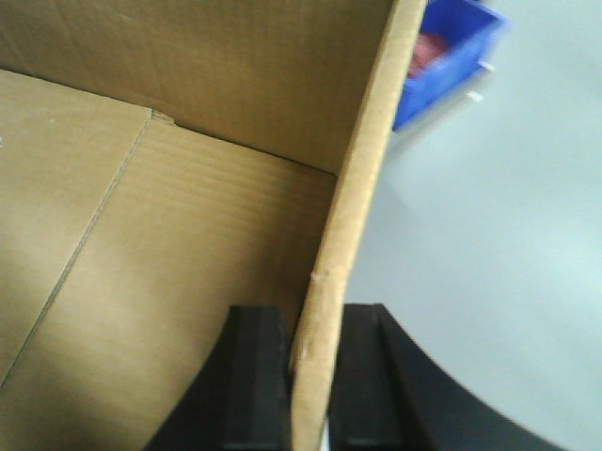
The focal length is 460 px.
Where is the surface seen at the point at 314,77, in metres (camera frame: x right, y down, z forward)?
(0.007, -0.071, 0.249)

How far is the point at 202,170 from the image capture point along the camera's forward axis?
0.327 meters

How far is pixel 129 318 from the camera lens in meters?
0.285

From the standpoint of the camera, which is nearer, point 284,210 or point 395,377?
point 395,377

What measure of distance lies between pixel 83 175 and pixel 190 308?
0.405ft

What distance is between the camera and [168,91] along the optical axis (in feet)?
1.019

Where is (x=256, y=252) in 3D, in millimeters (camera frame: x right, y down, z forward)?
(-29, 28, 303)

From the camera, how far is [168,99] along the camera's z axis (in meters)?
0.318

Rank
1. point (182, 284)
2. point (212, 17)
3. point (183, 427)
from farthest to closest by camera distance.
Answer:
point (182, 284), point (212, 17), point (183, 427)

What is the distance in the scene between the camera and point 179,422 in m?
0.071

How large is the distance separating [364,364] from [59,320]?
25.5 centimetres

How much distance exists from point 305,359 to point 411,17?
0.102 meters

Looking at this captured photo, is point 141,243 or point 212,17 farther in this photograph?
point 141,243

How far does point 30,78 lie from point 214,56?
0.177 m

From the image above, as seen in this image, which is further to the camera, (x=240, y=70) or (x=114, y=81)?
(x=114, y=81)

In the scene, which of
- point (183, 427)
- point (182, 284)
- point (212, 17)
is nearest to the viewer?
point (183, 427)

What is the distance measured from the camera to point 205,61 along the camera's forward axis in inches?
10.63

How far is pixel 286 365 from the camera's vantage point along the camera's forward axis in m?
0.088

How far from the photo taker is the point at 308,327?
3.61 inches

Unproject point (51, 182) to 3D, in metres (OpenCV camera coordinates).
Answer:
(-0.170, -0.018, 0.319)

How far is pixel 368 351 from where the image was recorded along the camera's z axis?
0.292 feet

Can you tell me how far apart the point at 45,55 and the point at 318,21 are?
20.8 cm

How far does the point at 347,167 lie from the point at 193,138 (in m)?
0.243
